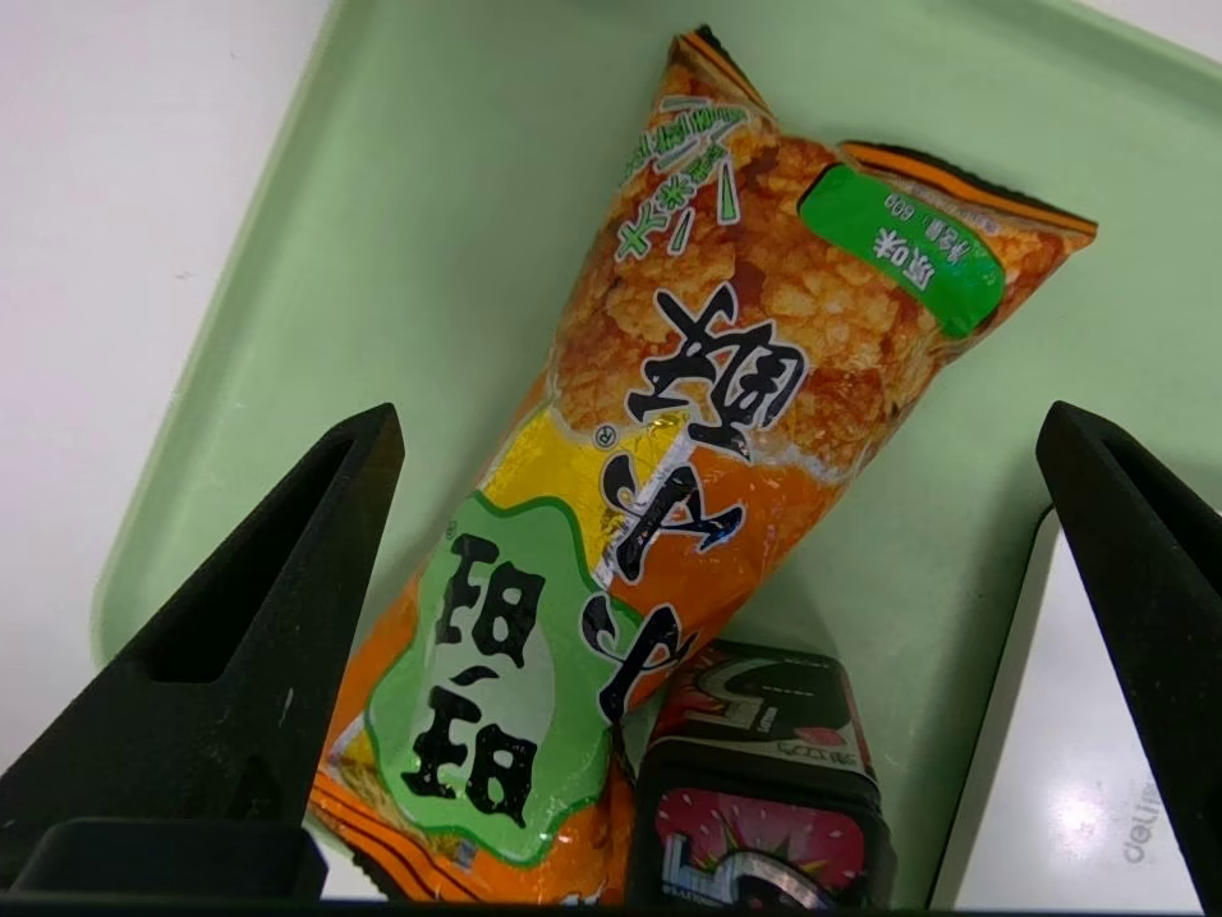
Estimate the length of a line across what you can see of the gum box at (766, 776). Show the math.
Physical size: about 4.0 cm
Edges: (636, 772), (875, 780)
Size in pixels = sqrt((875 - 636)^2 + (780 - 772)^2) = 239 px
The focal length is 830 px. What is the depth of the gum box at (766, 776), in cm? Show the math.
Depth = focal length * physical size / size in pixels = 830 * 4.0 / 239 = 13.9 cm
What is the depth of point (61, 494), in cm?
24.3
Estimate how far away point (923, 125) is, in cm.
19.9
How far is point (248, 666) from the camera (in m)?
0.072
